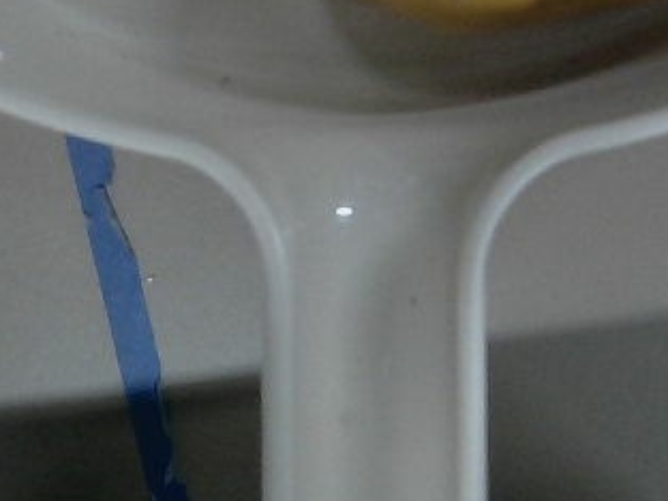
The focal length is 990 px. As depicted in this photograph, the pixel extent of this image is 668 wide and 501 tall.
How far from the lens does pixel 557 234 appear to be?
9.16 inches

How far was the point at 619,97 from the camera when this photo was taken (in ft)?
0.53

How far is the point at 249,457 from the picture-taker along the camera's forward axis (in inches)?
9.66

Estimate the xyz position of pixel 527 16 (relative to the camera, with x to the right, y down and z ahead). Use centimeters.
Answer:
(3.3, -4.0, 17.4)

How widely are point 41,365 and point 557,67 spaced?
0.450 feet

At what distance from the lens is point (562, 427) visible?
0.806 ft

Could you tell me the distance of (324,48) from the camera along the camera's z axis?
19.0 cm

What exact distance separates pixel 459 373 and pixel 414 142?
3.3cm

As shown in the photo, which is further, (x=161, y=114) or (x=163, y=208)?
(x=163, y=208)

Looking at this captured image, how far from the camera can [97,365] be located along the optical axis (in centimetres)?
23.8

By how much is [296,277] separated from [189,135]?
2.8cm

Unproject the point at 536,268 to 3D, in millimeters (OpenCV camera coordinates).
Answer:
(47, 4, 235)

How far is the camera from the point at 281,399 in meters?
0.14

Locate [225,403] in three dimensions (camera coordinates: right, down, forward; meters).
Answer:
(-0.026, 0.038, 0.241)

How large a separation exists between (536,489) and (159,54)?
0.468ft

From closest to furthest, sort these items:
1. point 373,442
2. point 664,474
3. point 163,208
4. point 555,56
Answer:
point 373,442, point 555,56, point 163,208, point 664,474

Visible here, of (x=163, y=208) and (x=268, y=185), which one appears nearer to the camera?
(x=268, y=185)

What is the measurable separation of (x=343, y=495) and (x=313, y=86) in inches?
3.24

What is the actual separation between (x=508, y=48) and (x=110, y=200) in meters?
0.10

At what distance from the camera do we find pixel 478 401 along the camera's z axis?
0.453ft

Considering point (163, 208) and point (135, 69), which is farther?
point (163, 208)

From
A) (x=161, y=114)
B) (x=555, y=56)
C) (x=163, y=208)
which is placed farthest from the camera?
(x=163, y=208)

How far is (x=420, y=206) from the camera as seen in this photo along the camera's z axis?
0.14 meters
